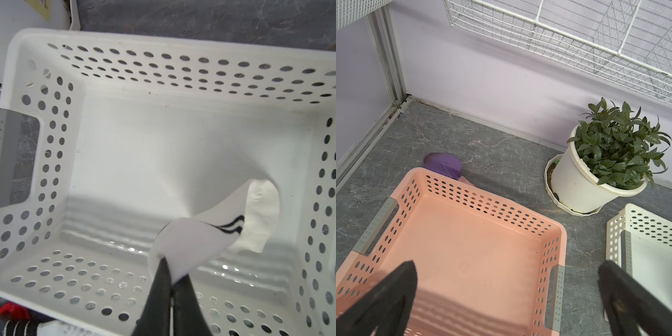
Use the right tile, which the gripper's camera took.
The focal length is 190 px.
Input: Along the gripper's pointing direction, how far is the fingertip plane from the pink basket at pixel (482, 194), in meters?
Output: approx. 0.224 m
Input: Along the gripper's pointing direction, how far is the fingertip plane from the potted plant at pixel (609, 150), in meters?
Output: approx. 0.286 m
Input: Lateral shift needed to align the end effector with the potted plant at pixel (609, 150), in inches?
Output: 8.4 in to the right
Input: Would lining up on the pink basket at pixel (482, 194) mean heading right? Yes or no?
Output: no
